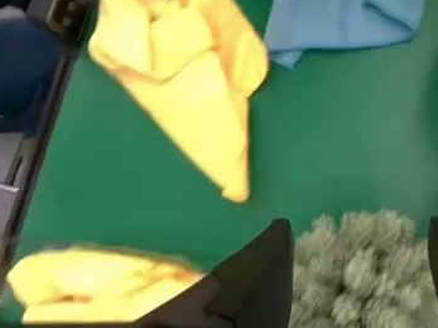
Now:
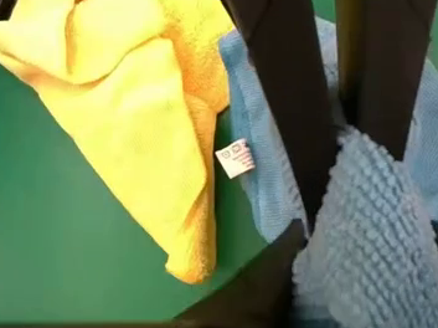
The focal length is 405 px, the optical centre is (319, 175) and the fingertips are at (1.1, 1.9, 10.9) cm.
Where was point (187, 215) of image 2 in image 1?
[235, 164]
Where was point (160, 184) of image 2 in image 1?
[216, 145]
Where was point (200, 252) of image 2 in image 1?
[243, 186]
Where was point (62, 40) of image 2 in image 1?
[147, 50]
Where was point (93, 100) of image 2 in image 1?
[169, 90]
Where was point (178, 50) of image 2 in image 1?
[219, 57]
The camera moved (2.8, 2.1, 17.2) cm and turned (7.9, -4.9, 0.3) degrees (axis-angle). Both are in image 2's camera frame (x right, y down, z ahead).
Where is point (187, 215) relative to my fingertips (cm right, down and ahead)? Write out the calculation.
Match in image 1: (235, 164)
Lens distortion: small
Without the rotation = (235, 164) rotated by (-7.9, 4.9, -0.3) degrees = (270, 220)
Parallax in x = 270 − 187 = 83 px
Pixels from centre = 270 − 319 = -49 px
Depth = (focal length × move right − pixels from centre × move ahead) ÷ parallax = (405 × 2.8 − (-49) × 17.2) ÷ 83 = (1134 − (-842.8)) ÷ 83 = 1976.8 ÷ 83 = 23.8 cm
Right of the camera = (x − centre x) × depth ÷ focal length = (187 − 319) × 23.8 ÷ 405 = -7.8 cm
Down from the camera = (y − centre y) × depth ÷ focal length = (215 − 175) × 23.8 ÷ 405 = 2.4 cm
From the fingertips = (right, down, depth) − fingertips = (-7.8, 2.4, 23.8) − (1.1, 1.9, 10.9) = (-8.9, 0.5, 12.9) cm
Would closing now pinch that exact spot? no
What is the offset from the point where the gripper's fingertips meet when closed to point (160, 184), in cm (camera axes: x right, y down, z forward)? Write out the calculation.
Match in image 1: (216, 145)
Lens distortion: small
Without the rotation = (216, 145) rotated by (-7.9, 4.9, -0.3) degrees = (252, 201)
Parallax in x = 252 − 160 = 92 px
Pixels from centre = 252 − 319 = -67 px
Depth = (focal length × move right − pixels from centre × move ahead) ÷ parallax = (405 × 2.8 − (-67) × 17.2) ÷ 92 = (1134 − (-1152.4)) ÷ 92 = 2286.4 ÷ 92 = 24.9 cm
Right of the camera = (x − centre x) × depth ÷ focal length = (160 − 319) × 24.9 ÷ 405 = -9.8 cm
Down from the camera = (y − centre y) × depth ÷ focal length = (184 − 175) × 24.9 ÷ 405 = 0.6 cm
From the fingertips = (right, down, depth) − fingertips = (-9.8, 0.6, 24.9) − (1.1, 1.9, 10.9) = (-10.9, -1.3, 14.0) cm
Would closing now pinch that exact spot? no
